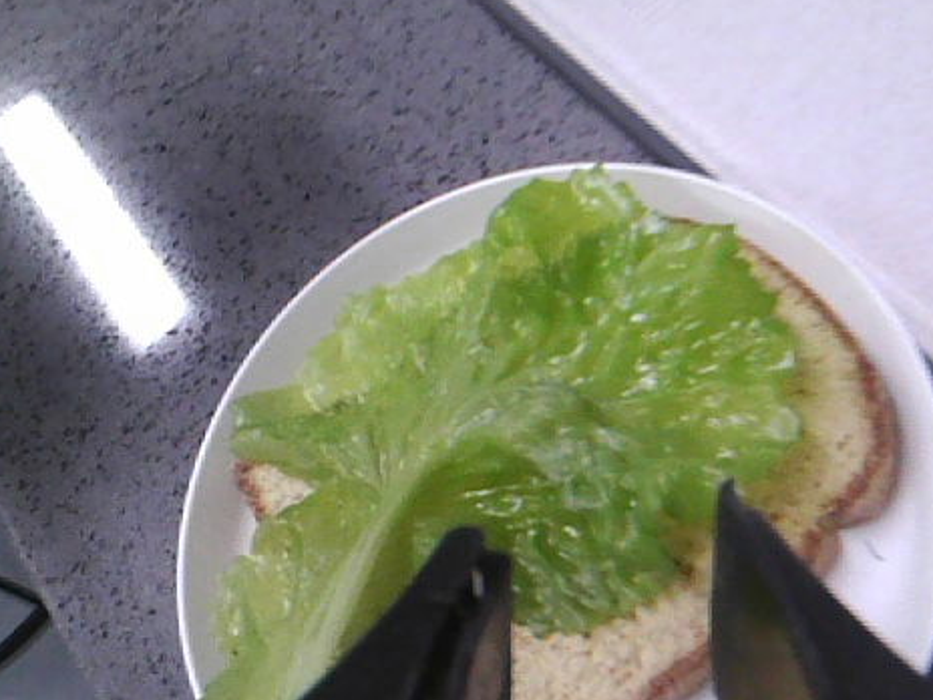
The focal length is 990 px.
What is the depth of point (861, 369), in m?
0.226
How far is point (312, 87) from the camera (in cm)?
33.3
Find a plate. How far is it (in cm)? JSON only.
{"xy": [895, 576], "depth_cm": 21.1}
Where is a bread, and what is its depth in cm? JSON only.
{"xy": [586, 688], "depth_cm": 20.8}
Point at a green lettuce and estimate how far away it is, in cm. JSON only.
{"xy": [560, 387], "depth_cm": 21.6}
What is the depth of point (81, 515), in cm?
27.4
